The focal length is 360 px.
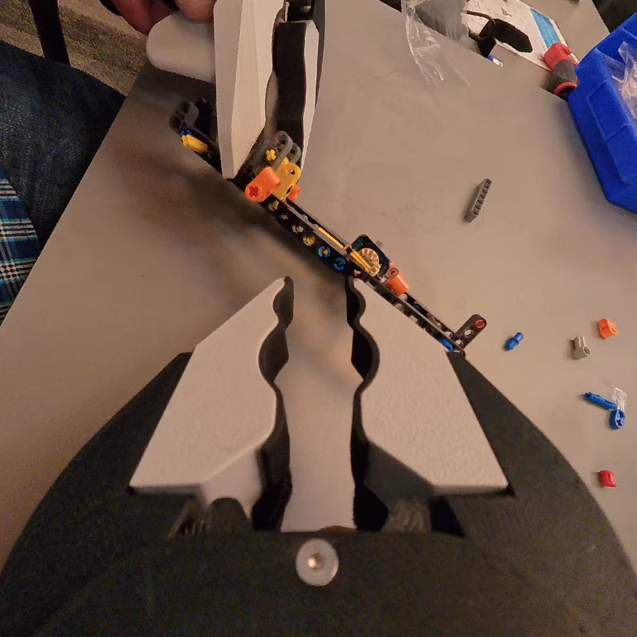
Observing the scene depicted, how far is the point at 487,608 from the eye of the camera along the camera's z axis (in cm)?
4.6

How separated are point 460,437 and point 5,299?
0.720ft

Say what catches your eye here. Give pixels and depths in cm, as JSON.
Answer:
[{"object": "orange bush", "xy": [607, 327], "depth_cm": 28.0}, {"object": "chassis", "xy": [310, 231], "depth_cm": 17.3}, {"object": "grey beam", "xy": [477, 200], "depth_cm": 28.6}]

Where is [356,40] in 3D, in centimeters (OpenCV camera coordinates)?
(3.6, -26.6, 33.7)

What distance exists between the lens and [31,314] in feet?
0.49

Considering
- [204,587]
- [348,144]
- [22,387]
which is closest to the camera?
[204,587]

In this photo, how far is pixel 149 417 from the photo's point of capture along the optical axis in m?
0.07

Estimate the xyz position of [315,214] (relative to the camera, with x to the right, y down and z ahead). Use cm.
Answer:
(-0.2, -6.7, 22.8)

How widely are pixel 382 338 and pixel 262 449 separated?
0.04m

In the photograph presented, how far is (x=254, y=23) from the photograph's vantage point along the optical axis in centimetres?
13.8

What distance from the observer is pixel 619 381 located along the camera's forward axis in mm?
268

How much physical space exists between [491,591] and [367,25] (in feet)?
1.50

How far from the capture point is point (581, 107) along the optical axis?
43.6cm

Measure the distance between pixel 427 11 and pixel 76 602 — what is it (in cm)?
52.2

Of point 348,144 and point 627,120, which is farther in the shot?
point 627,120

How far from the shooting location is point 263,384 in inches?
3.28

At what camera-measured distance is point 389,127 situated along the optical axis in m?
0.30
